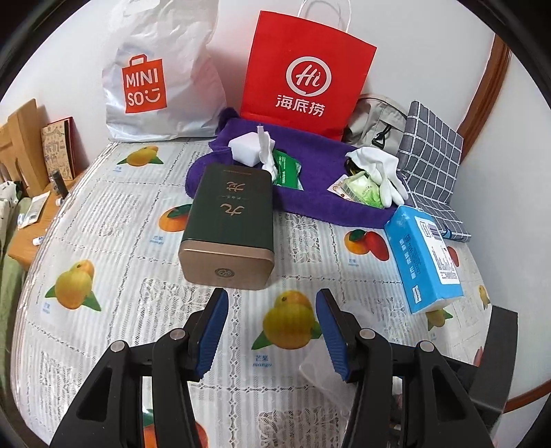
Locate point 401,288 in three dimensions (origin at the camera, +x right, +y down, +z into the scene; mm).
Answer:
(186, 70, 259)

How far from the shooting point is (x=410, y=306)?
238 mm

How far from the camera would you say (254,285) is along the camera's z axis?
20.4 cm

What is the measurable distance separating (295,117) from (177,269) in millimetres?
355

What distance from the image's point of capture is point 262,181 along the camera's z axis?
0.223 m

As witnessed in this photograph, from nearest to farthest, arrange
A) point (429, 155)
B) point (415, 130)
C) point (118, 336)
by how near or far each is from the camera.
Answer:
point (118, 336)
point (415, 130)
point (429, 155)

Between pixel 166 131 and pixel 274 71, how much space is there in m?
0.223

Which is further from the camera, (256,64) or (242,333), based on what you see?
(256,64)

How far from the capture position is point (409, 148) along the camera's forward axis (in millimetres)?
350

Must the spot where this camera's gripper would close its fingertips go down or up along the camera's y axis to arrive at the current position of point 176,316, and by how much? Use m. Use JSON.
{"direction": "down", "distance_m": 0.038}

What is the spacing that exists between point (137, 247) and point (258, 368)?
0.598ft

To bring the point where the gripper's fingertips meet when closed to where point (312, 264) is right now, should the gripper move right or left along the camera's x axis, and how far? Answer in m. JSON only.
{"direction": "right", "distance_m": 0.049}

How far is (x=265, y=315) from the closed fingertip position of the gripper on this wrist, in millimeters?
81

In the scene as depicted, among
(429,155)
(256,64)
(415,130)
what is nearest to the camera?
(256,64)

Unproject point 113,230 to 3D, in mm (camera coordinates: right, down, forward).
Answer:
(-198, -12, 211)

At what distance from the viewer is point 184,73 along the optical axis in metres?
0.220

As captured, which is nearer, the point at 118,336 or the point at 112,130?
the point at 118,336

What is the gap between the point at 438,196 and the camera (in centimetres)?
44.5

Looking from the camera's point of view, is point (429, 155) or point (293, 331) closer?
point (293, 331)

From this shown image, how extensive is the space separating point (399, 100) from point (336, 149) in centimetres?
29.8

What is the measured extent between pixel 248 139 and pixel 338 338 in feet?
1.045

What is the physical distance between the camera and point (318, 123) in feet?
1.262

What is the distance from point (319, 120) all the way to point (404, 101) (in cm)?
32.3

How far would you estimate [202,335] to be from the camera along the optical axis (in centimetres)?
7.6

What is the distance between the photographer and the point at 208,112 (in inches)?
12.55

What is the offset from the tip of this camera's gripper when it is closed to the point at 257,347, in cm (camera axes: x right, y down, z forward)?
(-1.3, 6.5, 4.8)

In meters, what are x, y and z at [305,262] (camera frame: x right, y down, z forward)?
(0.040, 0.027, 0.250)
